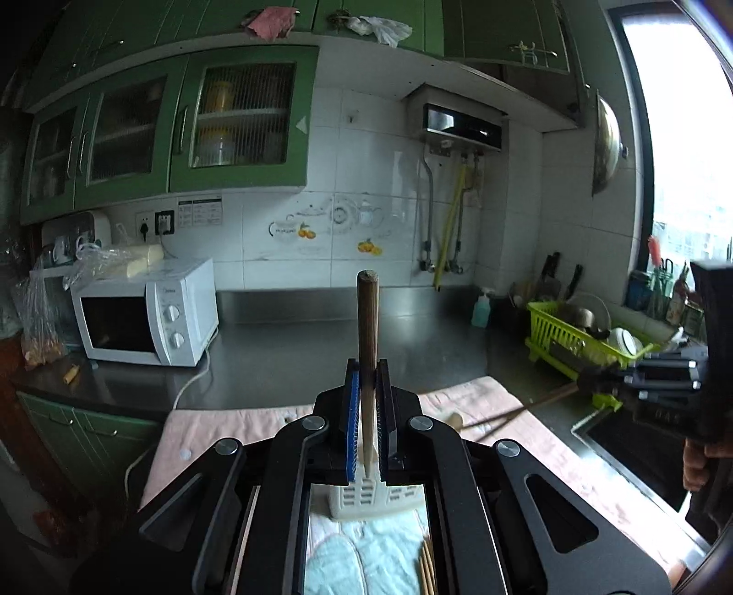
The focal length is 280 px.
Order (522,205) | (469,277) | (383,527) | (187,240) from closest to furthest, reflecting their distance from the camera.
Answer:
1. (383,527)
2. (187,240)
3. (522,205)
4. (469,277)

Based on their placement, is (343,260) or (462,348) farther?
(343,260)

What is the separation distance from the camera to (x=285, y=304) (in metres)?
1.016

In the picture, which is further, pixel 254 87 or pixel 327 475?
pixel 254 87

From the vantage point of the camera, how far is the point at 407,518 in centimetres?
31.4

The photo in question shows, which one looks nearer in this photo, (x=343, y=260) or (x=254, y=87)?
(x=254, y=87)

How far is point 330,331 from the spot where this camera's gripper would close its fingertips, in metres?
0.854

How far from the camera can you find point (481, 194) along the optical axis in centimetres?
111.2

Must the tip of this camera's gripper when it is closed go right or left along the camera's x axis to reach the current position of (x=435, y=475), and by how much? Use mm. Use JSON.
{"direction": "right", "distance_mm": 17}

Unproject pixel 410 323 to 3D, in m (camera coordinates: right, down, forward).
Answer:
(0.159, 0.107, 1.089)

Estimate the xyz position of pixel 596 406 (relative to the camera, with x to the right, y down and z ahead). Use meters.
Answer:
(0.630, 0.308, 0.549)

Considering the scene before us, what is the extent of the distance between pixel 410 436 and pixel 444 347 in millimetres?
870

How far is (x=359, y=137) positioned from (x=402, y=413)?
104.2 centimetres

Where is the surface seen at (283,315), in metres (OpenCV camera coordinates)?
(-0.319, 0.074, 1.022)

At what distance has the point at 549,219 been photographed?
3.343 ft

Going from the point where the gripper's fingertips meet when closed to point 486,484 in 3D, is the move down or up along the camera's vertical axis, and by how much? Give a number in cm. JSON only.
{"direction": "down", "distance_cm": 1.9}

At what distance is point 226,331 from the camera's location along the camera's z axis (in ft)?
2.935

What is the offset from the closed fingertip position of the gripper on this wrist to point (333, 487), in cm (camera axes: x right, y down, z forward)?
(-4.2, 19.4, 14.8)

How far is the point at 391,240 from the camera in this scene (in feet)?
3.548

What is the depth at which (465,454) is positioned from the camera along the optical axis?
0.209ft

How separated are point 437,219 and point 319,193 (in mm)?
480

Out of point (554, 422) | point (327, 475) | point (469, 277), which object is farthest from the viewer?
point (469, 277)

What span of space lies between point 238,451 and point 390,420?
46mm

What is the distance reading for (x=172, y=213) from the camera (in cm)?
80.1

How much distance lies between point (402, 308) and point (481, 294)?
335mm

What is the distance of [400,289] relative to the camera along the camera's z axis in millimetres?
1138

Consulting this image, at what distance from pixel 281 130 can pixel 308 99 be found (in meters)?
0.104
